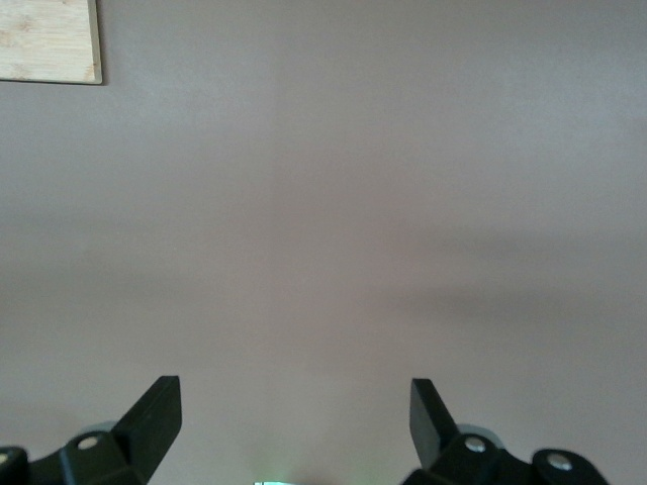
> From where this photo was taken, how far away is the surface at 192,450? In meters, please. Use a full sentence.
The surface at 192,450 has a depth from the camera of 0.66 meters.
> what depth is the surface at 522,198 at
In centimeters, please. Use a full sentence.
Looking through the camera, the surface at 522,198 is about 53 centimeters away.
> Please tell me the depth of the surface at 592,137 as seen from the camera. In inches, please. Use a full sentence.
From the viewpoint of this photo, the surface at 592,137 is 20 inches away.
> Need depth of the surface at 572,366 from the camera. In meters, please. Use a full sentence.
Seen from the camera, the surface at 572,366 lies at a depth of 0.59 meters.
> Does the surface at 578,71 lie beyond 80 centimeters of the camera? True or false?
False.
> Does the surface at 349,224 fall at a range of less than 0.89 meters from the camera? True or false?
True.
